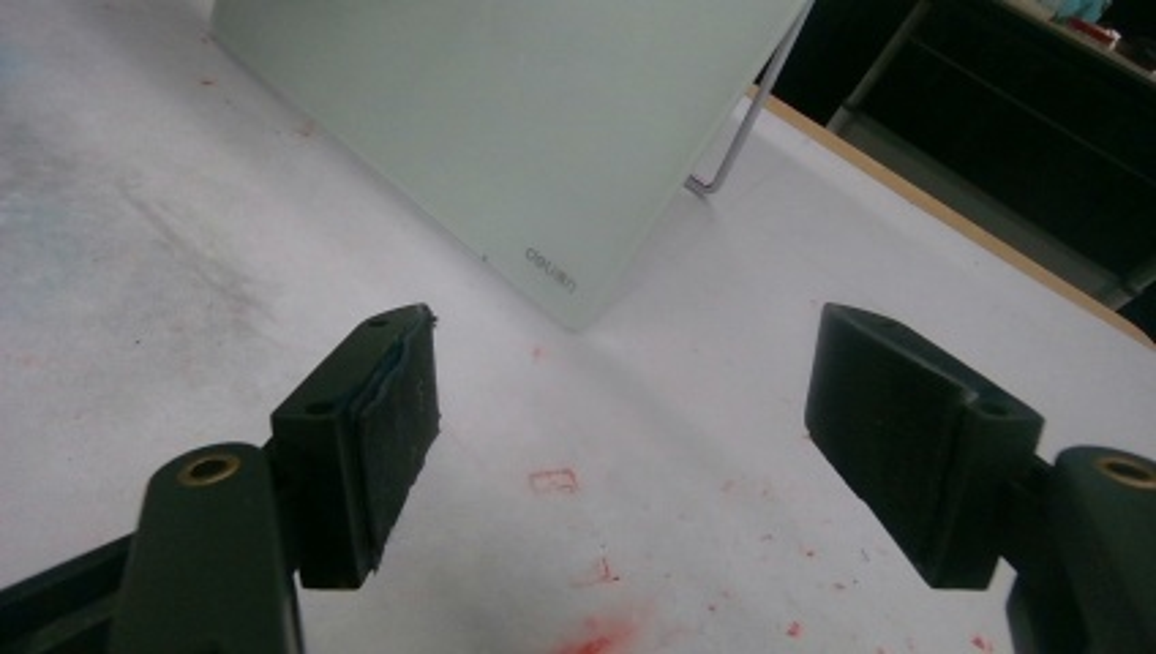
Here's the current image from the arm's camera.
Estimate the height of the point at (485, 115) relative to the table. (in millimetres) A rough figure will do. 42
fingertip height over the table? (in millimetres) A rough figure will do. 66
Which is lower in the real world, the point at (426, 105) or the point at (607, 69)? point at (426, 105)
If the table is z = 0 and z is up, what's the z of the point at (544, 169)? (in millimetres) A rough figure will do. 39
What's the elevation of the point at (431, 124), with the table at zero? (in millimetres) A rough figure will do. 28
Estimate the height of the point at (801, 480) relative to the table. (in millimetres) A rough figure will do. 0
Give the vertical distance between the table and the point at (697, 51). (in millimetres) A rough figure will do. 90
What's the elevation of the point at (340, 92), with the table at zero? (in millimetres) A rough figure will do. 17
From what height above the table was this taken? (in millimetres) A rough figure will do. 144
